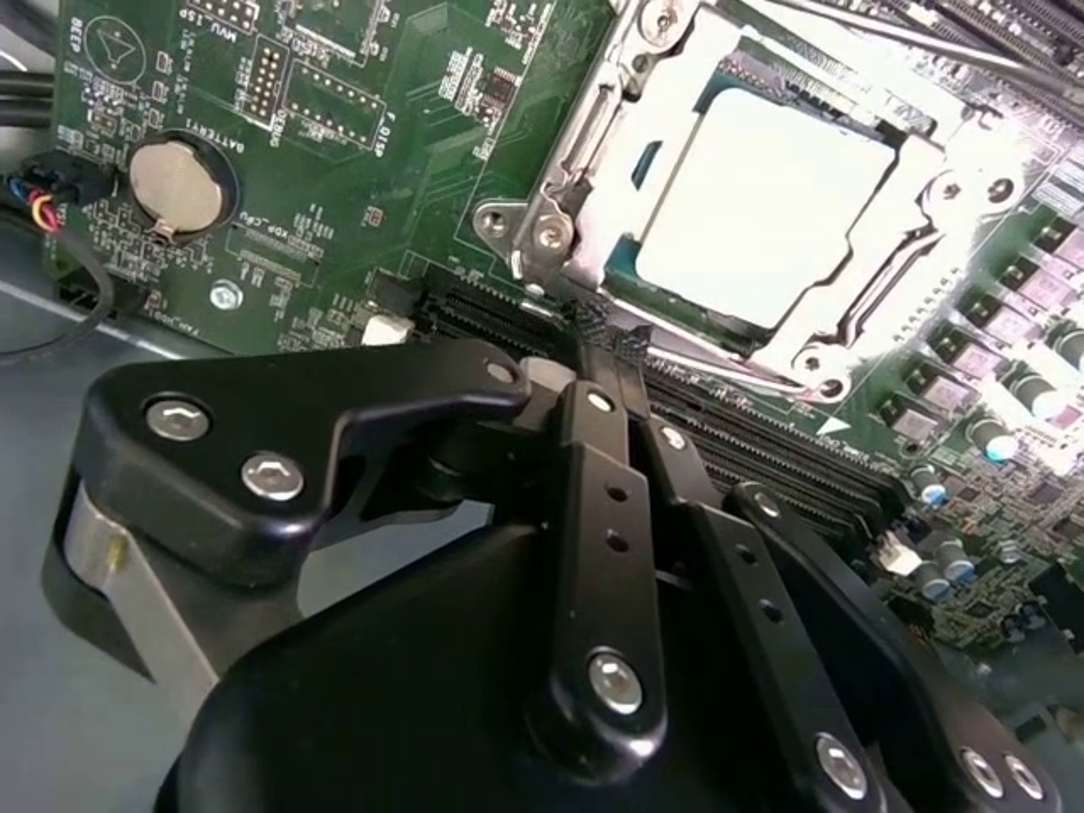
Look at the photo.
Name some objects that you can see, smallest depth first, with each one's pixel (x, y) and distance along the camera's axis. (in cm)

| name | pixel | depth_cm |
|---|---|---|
| black cable connector | [80, 182] | 14.3 |
| green motherboard | [361, 141] | 14.4 |
| silver cylindrical capacitor | [1069, 346] | 15.8 |
| silver cylindrical capacitor | [1040, 397] | 16.0 |
| silver cylindrical capacitor | [995, 442] | 16.7 |
| silver cylindrical capacitor | [927, 483] | 17.7 |
| silver cylindrical capacitor | [952, 559] | 19.1 |
| silver cylindrical capacitor | [1008, 551] | 19.4 |
| silver cylindrical capacitor | [929, 580] | 19.6 |
| silver cylindrical capacitor | [1030, 613] | 20.7 |
| silver cylindrical capacitor | [1012, 627] | 21.0 |

